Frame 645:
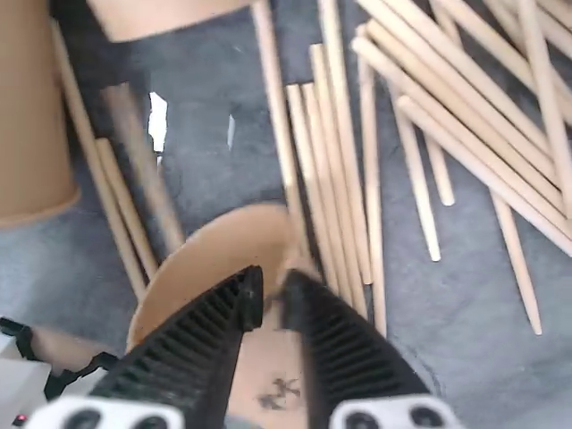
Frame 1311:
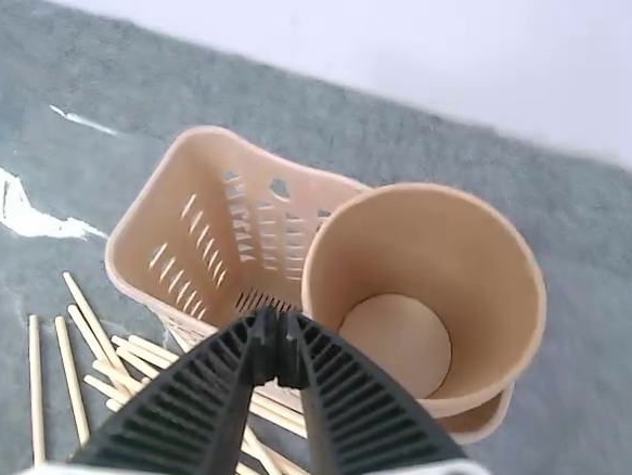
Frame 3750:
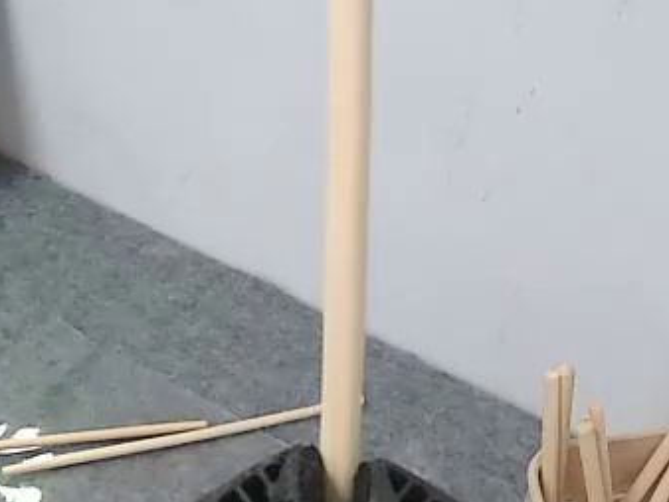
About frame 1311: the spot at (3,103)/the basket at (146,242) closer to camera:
the basket at (146,242)
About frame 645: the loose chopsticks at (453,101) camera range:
0.155m
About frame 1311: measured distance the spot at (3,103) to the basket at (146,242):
0.286m
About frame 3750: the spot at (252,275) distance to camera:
0.566m
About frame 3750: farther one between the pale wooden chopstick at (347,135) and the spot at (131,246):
the spot at (131,246)
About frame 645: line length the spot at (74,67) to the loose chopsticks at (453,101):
0.148m
